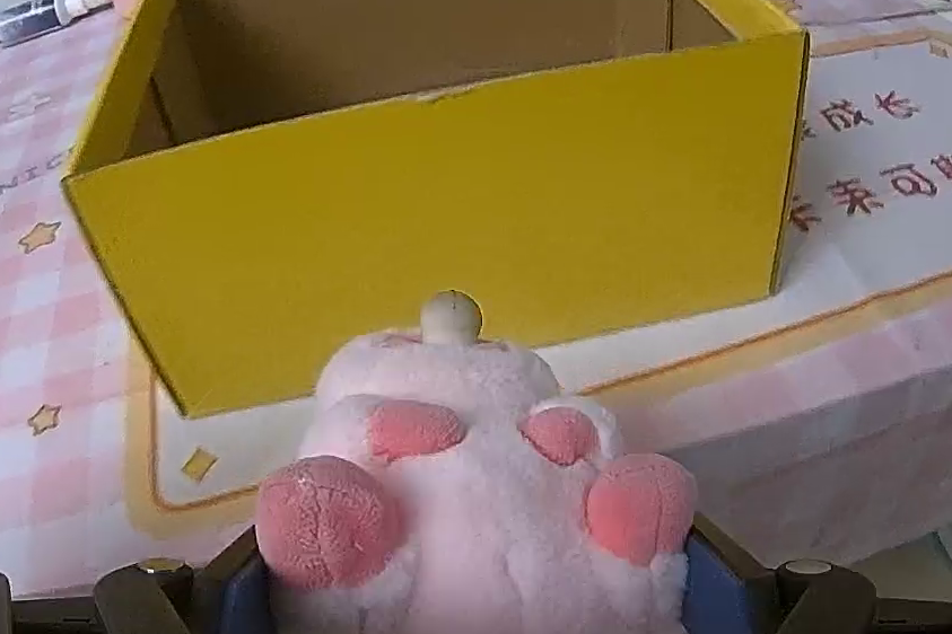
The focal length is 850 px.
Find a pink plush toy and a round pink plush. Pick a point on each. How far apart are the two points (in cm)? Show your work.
Pink plush toy: pixel (476, 562), depth ≈ 11.0 cm
Round pink plush: pixel (325, 521), depth ≈ 10.7 cm
Gap in the image plane ≈ 2.0 cm
Depth gap = 11.0 - 10.7 = 0.3 cm
Straight-line distance = √(gap in the image plane² + depth gap²) = √(2.0² + 0.3²) = 2.0 cm
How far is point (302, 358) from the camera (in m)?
0.302
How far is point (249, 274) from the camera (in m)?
0.271
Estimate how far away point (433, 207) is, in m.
0.264
